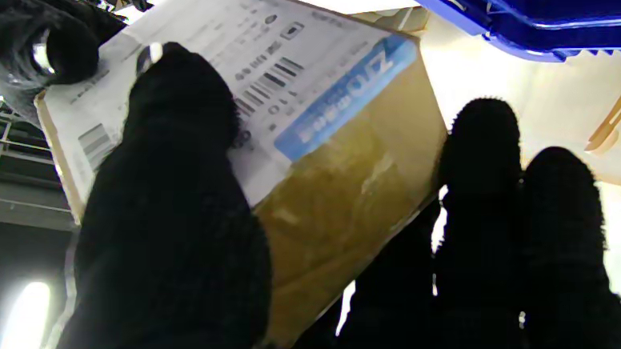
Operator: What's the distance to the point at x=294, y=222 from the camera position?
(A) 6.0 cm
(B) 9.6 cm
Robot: B
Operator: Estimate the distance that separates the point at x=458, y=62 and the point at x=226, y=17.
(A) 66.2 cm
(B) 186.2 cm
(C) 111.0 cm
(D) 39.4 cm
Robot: A
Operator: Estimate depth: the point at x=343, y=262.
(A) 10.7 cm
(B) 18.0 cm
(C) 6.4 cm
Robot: A
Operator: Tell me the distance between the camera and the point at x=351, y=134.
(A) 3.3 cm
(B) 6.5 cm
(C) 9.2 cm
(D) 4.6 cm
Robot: C
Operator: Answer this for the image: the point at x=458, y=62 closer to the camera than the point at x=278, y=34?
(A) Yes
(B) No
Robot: B
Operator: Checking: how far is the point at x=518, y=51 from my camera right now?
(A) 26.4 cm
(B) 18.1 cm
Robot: A
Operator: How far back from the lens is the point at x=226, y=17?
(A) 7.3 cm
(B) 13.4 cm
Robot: B
